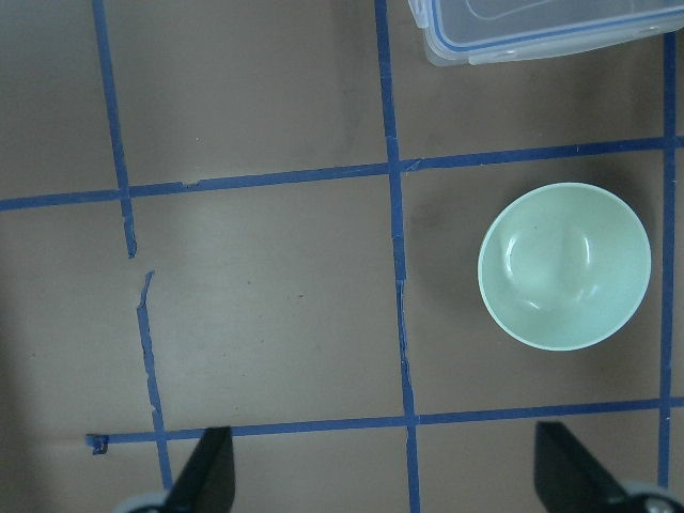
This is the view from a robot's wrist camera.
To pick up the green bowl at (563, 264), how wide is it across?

about 5.2in

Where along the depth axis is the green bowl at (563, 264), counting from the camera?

about 17.3in

